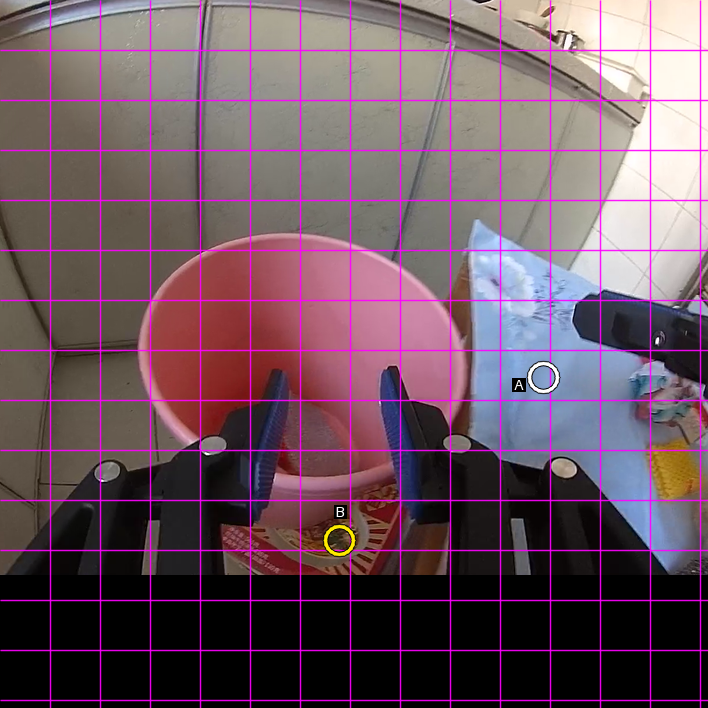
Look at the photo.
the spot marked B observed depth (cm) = 31.9
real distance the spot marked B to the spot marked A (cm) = 26.9
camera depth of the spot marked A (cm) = 25.4
